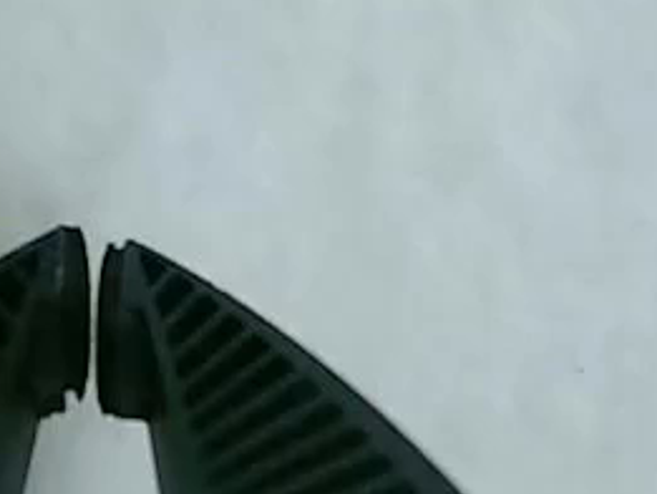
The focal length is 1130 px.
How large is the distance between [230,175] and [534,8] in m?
0.064

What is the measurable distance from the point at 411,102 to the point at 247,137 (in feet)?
0.098

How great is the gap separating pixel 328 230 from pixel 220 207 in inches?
0.72

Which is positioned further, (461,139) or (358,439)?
(461,139)

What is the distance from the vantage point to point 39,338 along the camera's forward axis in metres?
0.119

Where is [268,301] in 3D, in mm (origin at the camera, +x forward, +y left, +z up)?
(177, 9, -8)

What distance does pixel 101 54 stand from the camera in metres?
0.168

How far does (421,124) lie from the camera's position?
0.626 feet

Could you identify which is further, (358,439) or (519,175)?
(519,175)

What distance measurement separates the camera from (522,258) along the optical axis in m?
0.200

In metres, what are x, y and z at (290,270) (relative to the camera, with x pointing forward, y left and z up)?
(0.179, 0.006, -0.004)

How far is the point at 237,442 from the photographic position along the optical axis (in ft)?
0.336

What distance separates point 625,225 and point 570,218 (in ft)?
0.036

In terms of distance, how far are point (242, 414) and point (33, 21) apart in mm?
83

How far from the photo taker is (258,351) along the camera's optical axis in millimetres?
115

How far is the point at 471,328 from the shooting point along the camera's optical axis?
0.196 m

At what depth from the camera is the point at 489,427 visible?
19.8 centimetres

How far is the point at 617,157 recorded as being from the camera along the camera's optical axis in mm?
207

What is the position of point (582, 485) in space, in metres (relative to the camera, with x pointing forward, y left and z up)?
(0.206, -0.042, -0.040)

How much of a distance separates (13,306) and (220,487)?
0.121 feet
